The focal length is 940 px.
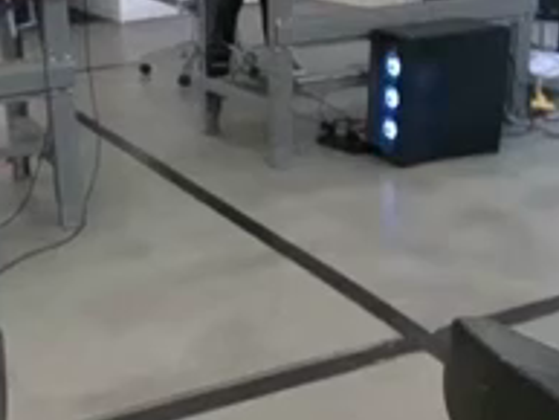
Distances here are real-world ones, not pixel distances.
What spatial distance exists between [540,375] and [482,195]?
10.382 ft

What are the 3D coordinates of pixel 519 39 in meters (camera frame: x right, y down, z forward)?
(0.870, -0.636, 3.652)

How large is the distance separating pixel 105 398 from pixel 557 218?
1610 mm

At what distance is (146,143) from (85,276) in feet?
4.10

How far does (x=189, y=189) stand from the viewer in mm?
3269

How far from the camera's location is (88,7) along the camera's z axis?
235.87 inches

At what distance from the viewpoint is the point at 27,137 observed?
10.149ft

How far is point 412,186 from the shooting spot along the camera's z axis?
3.29 metres

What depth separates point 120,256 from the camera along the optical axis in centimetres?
271.6

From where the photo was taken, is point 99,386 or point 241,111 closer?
point 99,386

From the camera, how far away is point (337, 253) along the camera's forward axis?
2752 mm

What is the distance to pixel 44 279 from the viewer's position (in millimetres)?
2559

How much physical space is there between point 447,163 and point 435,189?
0.26 m

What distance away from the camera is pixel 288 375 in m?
2.11

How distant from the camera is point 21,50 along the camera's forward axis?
2.85m

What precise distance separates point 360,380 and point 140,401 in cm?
48.0

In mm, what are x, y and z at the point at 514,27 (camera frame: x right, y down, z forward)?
(841, -674, 3617)

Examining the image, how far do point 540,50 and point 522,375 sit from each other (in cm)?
458.6

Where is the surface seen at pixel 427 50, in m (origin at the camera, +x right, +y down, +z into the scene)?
(0.493, -0.553, 3.362)
